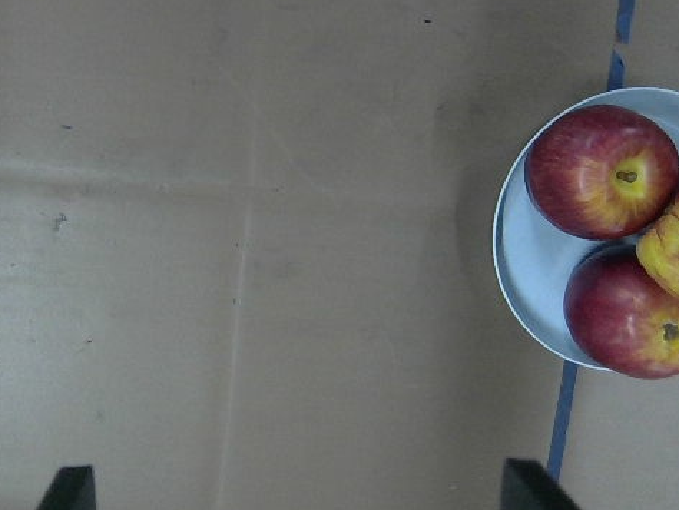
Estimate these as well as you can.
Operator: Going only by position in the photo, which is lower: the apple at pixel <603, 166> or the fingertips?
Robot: The fingertips
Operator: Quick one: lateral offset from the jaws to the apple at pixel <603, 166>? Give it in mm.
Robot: Right 184 mm
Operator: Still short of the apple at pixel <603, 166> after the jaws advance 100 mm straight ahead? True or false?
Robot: True
